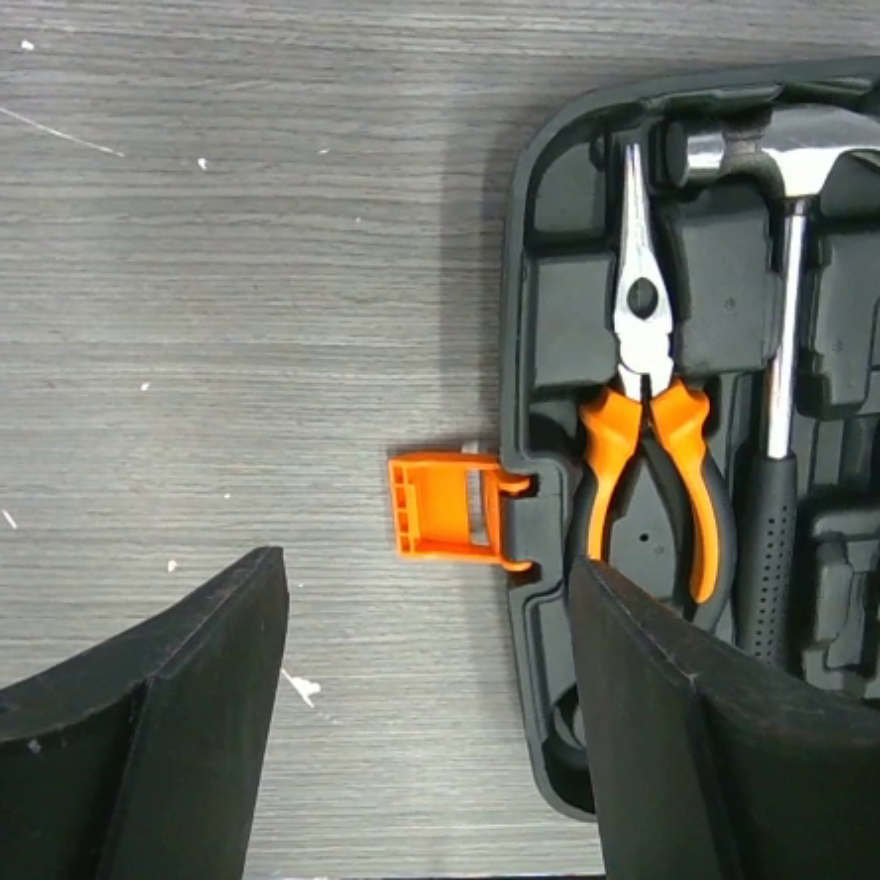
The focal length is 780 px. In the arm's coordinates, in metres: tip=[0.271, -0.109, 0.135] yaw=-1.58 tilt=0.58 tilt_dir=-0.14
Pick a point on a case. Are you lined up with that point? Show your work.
Case: at (555, 238)
Going straight down, the gripper lands at: (392, 421)
Error right in the image ≈ 0.049 m
Error up in the image ≈ 0.060 m
Image right, in the arm's axes = (cos(yaw), sin(yaw)) = (cos(-1.58), sin(-1.58)) = (-0.009, -1.000)
Image up, in the arm's axes = (-sin(yaw), cos(yaw)) = (1.000, -0.009)
Move = error right × image right + error up × image up = 0.049 × (-0.009, -1.000) + 0.060 × (1.000, -0.009) = (0.060, -0.050) m
Goal = tip + move = (0.271, -0.109) + (0.060, -0.050) = (0.331, -0.159) m
Distance to move = √(0.060² + (-0.050)²) = 0.078 m
Lined up (within 0.02 m)? 0.078 ≥ 0.02, so no
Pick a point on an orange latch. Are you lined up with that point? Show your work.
Orange latch: at (452, 510)
Going straight down, the gripper lands at: (392, 421)
Error right in the image ≈ 0.020 m
Error up in the image ≈ -0.031 m
Image right, in the arm's axes = (cos(yaw), sin(yaw)) = (cos(-1.58), sin(-1.58)) = (-0.009, -1.000)
Image up, in the arm's axes = (-sin(yaw), cos(yaw)) = (1.000, -0.009)
Move = error right × image right + error up × image up = 0.020 × (-0.009, -1.000) + (-0.031) × (1.000, -0.009) = (-0.031, -0.020) m
Goal = tip + move = (0.271, -0.109) + (-0.031, -0.020) = (0.240, -0.129) m
Distance to move = √((-0.031)² + (-0.020)²) = 0.037 m
Lined up (within 0.02 m)? 0.037 ≥ 0.02, so no
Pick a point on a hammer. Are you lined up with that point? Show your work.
Hammer: at (787, 298)
Going straight down, the gripper lands at: (392, 421)
Error right in the image ≈ 0.118 m
Error up in the image ≈ 0.044 m
Image right, in the arm's axes = (cos(yaw), sin(yaw)) = (cos(-1.58), sin(-1.58)) = (-0.009, -1.000)
Image up, in the arm's axes = (-sin(yaw), cos(yaw)) = (1.000, -0.009)
Move = error right × image right + error up × image up = 0.118 × (-0.009, -1.000) + 0.044 × (1.000, -0.009) = (0.043, -0.118) m
Goal = tip + move = (0.271, -0.109) + (0.043, -0.118) = (0.314, -0.227) m
Distance to move = √(0.043² + (-0.118)²) = 0.126 m
Lined up (within 0.02 m)? 0.126 ≥ 0.02, so no
